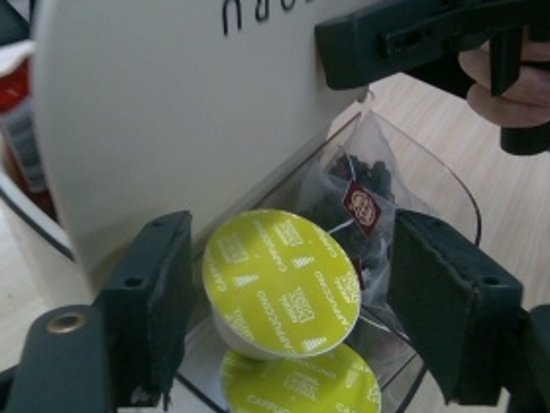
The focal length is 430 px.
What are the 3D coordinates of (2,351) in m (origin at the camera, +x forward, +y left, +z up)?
(0.217, 0.146, -0.077)

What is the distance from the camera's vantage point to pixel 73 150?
83 mm

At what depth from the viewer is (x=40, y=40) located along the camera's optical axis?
71 mm

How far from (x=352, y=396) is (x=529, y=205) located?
0.323 meters

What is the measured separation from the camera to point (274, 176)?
0.163 meters

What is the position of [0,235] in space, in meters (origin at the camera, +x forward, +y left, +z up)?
(0.268, 0.180, -0.019)

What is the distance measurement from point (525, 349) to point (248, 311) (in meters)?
0.078

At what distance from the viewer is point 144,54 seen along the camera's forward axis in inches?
3.53

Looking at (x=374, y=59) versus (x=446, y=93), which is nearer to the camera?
(x=374, y=59)

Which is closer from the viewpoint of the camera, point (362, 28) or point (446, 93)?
point (362, 28)

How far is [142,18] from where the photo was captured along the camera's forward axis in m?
0.086

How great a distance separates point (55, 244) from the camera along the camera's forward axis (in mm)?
110

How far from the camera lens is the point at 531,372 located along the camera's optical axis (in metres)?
0.065

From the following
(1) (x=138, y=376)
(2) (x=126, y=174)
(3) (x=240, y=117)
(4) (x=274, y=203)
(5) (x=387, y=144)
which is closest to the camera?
(1) (x=138, y=376)

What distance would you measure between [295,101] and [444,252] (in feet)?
0.297

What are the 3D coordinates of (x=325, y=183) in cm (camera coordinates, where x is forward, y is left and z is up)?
(18.2, -2.1, 0.9)

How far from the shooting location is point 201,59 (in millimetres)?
106

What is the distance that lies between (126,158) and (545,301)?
12.58 inches

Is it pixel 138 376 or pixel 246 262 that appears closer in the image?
pixel 138 376

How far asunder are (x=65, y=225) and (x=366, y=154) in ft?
0.519

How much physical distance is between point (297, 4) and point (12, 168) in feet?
0.334

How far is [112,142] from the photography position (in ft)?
0.298

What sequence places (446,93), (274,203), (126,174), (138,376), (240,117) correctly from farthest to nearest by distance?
(446,93) → (274,203) → (240,117) → (126,174) → (138,376)
